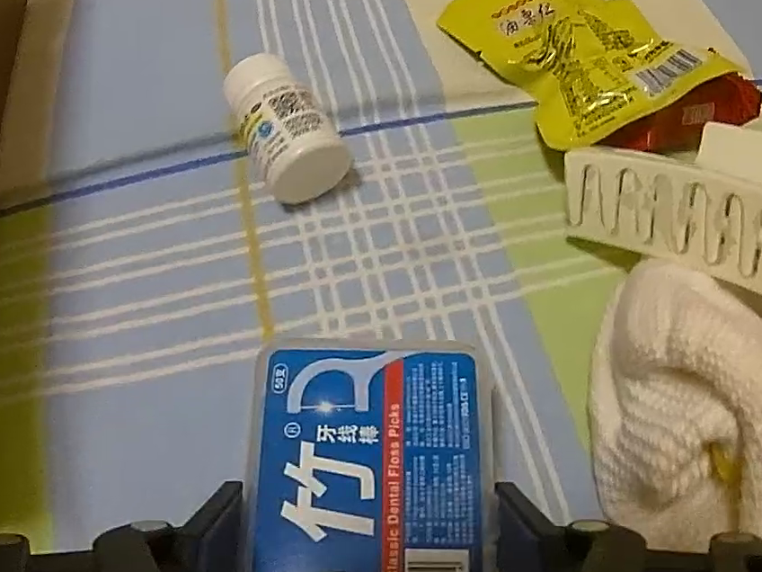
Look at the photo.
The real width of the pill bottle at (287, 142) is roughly 2.5 cm.
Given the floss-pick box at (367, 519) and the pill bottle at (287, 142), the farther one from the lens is the pill bottle.
